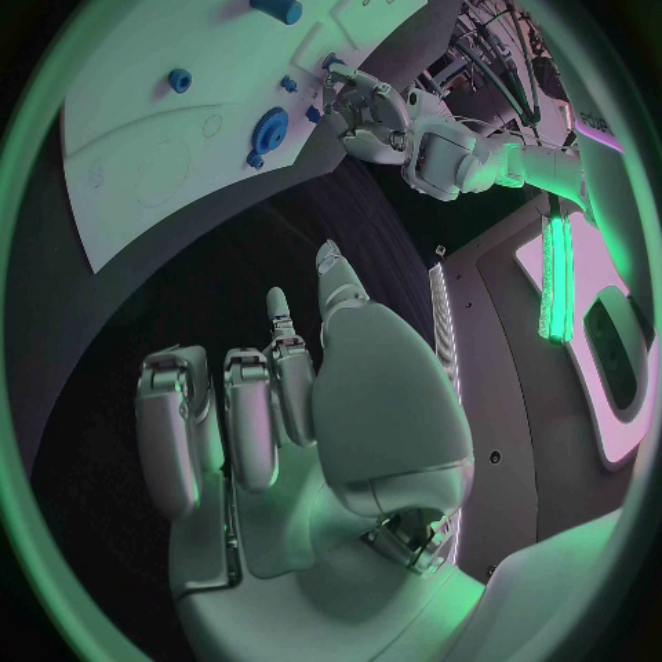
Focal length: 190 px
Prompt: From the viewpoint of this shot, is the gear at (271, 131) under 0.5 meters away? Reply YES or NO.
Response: YES

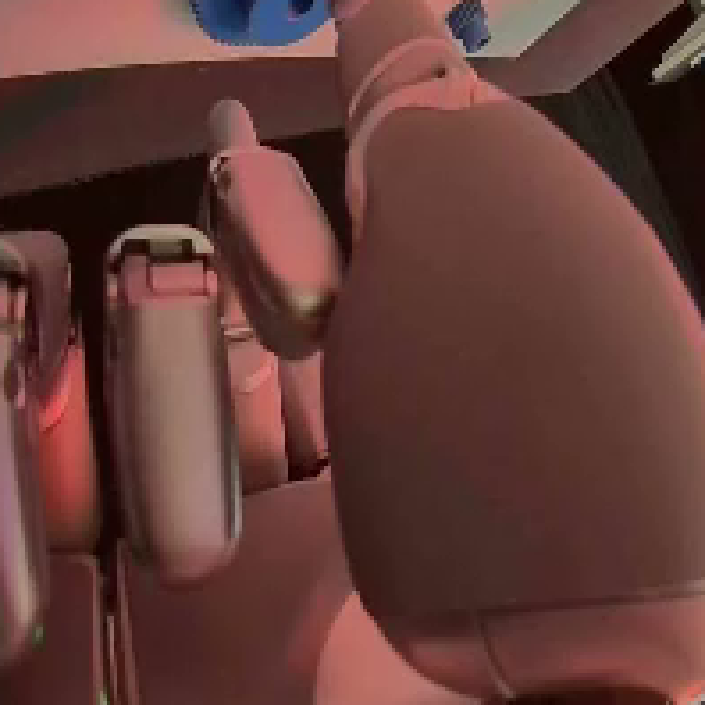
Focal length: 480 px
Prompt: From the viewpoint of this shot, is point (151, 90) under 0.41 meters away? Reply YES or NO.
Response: YES

